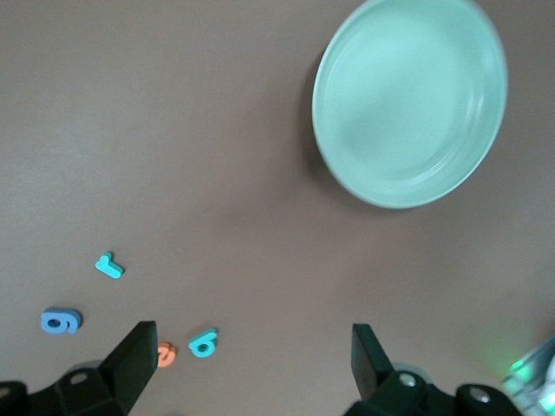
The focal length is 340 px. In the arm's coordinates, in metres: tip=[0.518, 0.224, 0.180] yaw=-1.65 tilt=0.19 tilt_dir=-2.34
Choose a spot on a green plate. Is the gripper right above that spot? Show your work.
Green plate: at (409, 99)
Where the gripper would land: (239, 225)
Gap right in the picture: about 0.175 m
Gap up in the picture: about 0.123 m
Picture right, in the arm's axes = (cos(yaw), sin(yaw)) = (cos(-1.65), sin(-1.65)) = (-0.079, -0.997)
Picture up, in the arm's axes = (-sin(yaw), cos(yaw)) = (0.997, -0.079)
Move = gap right * picture right + gap up * picture up = 0.175 * (-0.079, -0.997) + 0.123 * (0.997, -0.079) = (0.109, -0.184) m
Target = tip + move = (0.518, 0.224) + (0.109, -0.184) = (0.627, 0.040) m
Length of the move = sqrt(0.109^2 + (-0.184)^2) = 0.214 m
Lined up (within 0.02 m)? 0.214 >= 0.02, so no
